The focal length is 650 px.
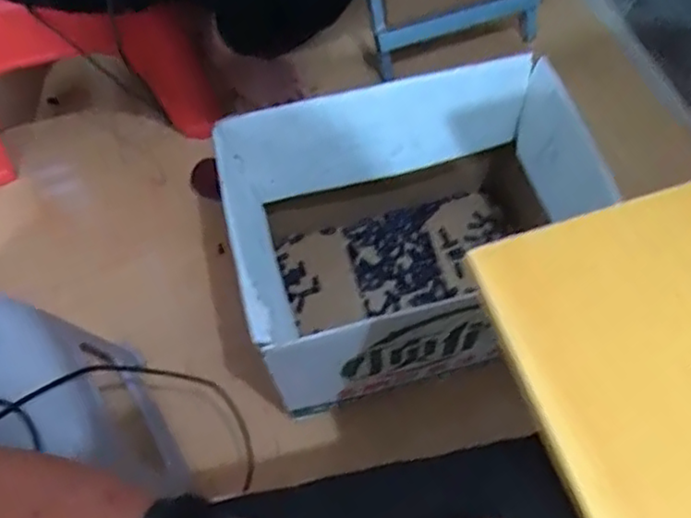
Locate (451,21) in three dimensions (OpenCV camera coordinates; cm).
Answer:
(17.8, -40.0, 108.4)

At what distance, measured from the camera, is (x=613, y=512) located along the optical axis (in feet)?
1.041

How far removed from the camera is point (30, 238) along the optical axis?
99.7cm

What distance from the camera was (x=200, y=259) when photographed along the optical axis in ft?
3.107

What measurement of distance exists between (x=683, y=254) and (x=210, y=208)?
74.6 centimetres

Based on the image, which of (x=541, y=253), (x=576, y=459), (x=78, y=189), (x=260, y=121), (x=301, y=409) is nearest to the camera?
(x=576, y=459)

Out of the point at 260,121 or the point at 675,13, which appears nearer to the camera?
the point at 260,121

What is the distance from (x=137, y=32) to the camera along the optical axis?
2.896 ft

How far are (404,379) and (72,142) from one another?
67.9 centimetres

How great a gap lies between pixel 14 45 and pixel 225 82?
316mm

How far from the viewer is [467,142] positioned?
829 millimetres

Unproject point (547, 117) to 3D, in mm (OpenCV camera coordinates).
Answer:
(239, -167, 763)

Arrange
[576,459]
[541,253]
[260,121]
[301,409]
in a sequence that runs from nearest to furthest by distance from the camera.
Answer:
1. [576,459]
2. [541,253]
3. [260,121]
4. [301,409]

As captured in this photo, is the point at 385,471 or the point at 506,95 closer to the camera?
the point at 385,471

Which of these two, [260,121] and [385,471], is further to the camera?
[260,121]

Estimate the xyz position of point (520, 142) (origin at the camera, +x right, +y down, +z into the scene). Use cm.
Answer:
(22.2, -14.7, 81.6)

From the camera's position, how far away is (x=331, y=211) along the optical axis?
952 millimetres

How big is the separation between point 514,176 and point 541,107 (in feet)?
0.627

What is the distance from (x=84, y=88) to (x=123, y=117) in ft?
0.247

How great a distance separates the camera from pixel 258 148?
0.753 m

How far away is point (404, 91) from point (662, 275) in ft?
1.490

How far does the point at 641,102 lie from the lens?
0.808 m

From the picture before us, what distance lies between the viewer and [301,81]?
109.4 centimetres
